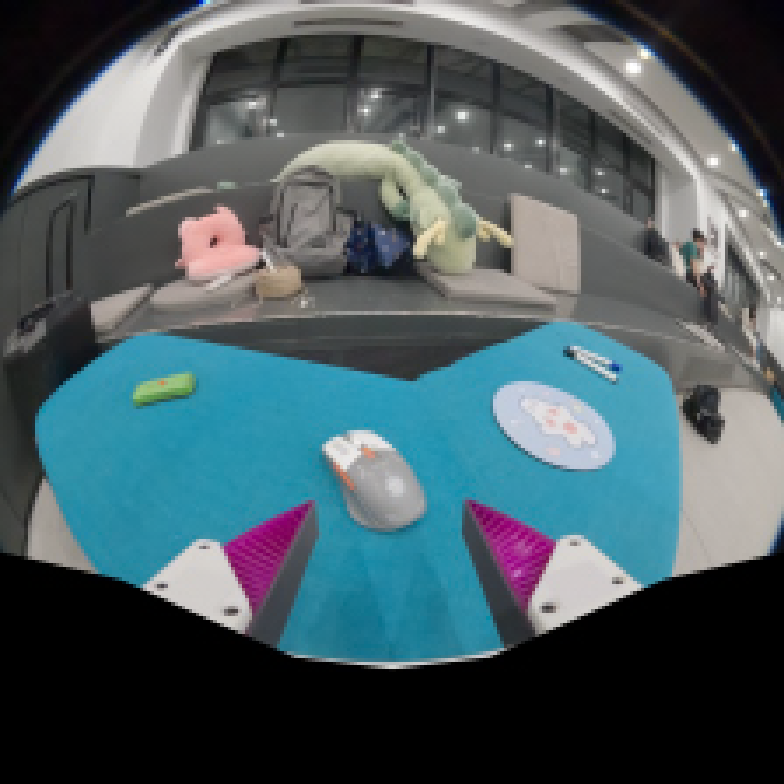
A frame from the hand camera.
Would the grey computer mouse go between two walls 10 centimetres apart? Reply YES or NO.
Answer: YES
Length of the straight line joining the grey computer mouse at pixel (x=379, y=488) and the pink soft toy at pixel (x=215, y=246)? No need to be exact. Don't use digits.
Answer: one hundred fourteen centimetres
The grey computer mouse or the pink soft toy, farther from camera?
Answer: the pink soft toy
